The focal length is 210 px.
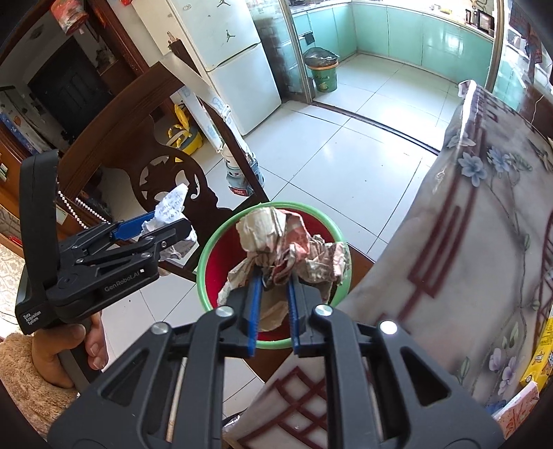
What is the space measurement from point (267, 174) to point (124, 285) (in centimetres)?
124.7

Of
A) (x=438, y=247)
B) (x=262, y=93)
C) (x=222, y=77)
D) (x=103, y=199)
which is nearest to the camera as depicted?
(x=438, y=247)

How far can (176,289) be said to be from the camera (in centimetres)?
110.1

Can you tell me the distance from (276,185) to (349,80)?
135.5cm

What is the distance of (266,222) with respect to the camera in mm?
115

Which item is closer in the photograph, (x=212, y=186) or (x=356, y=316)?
(x=356, y=316)

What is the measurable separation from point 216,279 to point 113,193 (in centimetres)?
227.7

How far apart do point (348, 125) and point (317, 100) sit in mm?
436

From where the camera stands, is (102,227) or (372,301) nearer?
(102,227)

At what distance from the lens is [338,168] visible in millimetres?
1184

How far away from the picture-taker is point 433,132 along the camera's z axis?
3.661ft

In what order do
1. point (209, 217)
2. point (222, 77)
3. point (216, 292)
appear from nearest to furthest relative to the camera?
point (216, 292) < point (209, 217) < point (222, 77)

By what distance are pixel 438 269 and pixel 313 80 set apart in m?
1.833

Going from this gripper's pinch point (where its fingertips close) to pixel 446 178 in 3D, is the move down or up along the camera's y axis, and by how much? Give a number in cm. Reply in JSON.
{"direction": "up", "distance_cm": 8.9}

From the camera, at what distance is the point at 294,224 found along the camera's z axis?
0.397ft

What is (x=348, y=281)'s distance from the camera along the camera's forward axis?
0.268 metres

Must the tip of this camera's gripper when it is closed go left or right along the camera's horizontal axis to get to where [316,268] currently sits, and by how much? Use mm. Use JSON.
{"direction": "right", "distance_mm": 21}

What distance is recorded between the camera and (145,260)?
4.57 inches

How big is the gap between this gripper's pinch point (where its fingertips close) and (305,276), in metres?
0.023

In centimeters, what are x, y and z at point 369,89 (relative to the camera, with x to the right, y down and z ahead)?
(83.4, -112.6, 149.8)

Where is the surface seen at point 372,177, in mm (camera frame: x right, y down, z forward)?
(542, -219, 1096)

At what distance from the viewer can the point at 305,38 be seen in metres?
1.369

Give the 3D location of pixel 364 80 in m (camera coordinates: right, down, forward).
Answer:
(0.843, -1.293, 1.583)

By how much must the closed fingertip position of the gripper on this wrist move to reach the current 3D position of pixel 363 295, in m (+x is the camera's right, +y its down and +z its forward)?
(0.094, 0.049, 0.077)

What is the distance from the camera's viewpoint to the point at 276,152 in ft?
4.547

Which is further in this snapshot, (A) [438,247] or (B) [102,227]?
(A) [438,247]

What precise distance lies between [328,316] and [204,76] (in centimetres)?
148.7
